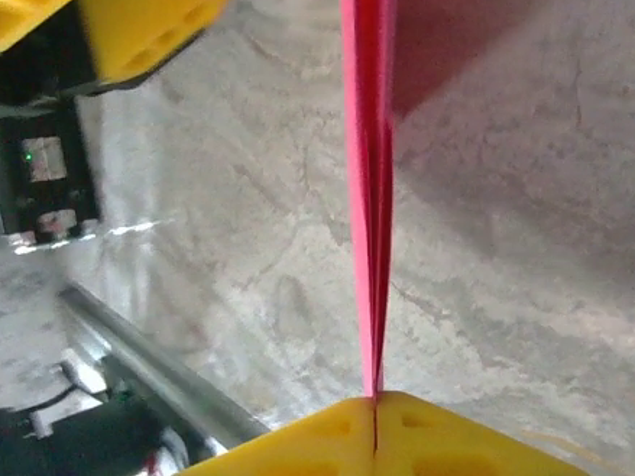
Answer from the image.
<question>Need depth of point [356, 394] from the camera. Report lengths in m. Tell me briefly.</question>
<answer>Relative to the camera, point [356, 394] sits at a depth of 0.219 meters.</answer>
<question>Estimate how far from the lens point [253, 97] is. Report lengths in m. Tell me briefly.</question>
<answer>From where the picture was taken, point [253, 97] is about 0.234 meters away.</answer>
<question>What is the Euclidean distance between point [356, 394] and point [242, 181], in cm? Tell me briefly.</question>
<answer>distance from point [356, 394] to point [242, 181] is roughly 10.6 centimeters</answer>
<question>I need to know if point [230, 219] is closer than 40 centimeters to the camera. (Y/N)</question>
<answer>Y.</answer>
